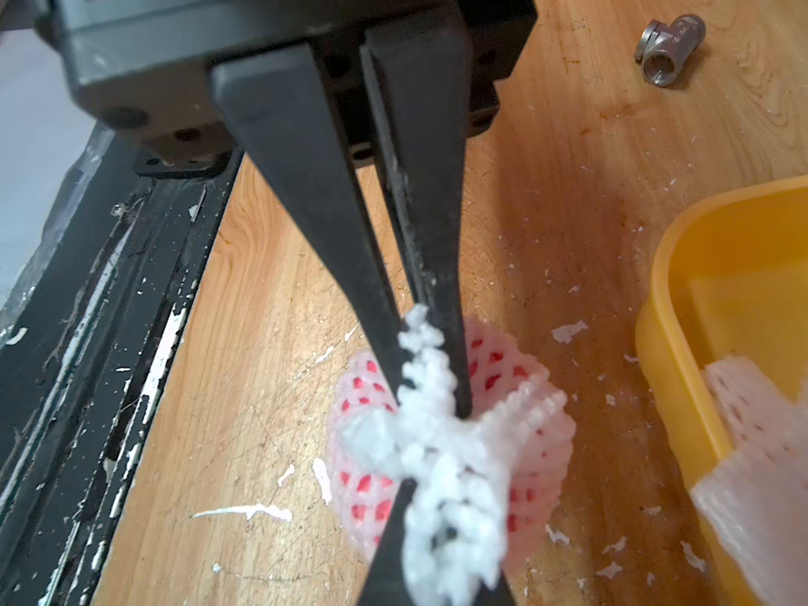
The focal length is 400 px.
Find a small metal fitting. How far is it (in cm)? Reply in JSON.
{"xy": [665, 46], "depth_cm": 28.6}
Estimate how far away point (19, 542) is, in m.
0.192
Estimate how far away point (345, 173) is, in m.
0.081
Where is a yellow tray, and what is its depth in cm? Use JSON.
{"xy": [778, 259], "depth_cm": 20.8}
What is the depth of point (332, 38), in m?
0.076
